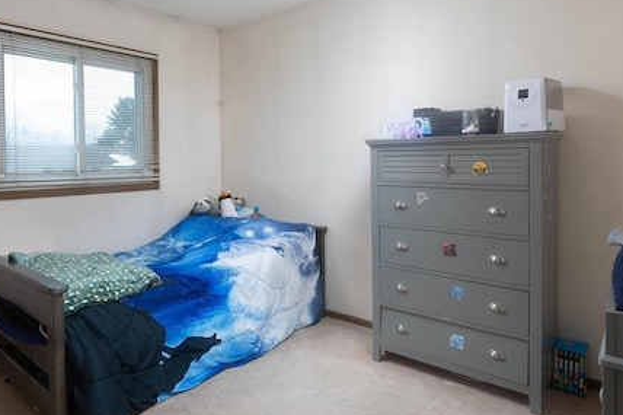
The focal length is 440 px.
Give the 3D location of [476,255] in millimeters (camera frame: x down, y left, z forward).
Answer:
(233, -818, 2361)

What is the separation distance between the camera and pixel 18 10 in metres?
2.52

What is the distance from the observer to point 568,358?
2.42 m

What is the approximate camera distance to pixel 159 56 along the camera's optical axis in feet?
11.1

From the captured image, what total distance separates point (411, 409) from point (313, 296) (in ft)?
3.91

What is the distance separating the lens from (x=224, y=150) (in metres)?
3.96

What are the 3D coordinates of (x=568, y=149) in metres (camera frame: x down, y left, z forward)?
(-0.31, -1.32, 2.45)

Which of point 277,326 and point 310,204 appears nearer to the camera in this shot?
point 277,326

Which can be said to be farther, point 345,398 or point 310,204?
point 310,204

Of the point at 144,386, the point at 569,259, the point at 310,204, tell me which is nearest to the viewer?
the point at 144,386

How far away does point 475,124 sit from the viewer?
2.37 m

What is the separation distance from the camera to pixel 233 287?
2630 mm

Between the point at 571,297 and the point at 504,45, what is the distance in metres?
1.40

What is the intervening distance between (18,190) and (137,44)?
1416 mm

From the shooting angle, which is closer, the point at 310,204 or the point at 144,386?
the point at 144,386

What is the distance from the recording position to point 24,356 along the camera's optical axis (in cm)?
212

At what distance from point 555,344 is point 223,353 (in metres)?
1.75

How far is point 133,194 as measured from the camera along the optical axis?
3.29 m

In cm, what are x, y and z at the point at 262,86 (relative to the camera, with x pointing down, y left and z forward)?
(-102, 42, 362)

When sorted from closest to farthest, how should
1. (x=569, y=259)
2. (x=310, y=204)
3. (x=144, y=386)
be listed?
(x=144, y=386), (x=569, y=259), (x=310, y=204)

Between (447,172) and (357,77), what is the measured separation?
1100 millimetres

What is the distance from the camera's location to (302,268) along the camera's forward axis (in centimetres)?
318

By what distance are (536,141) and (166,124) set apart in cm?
263
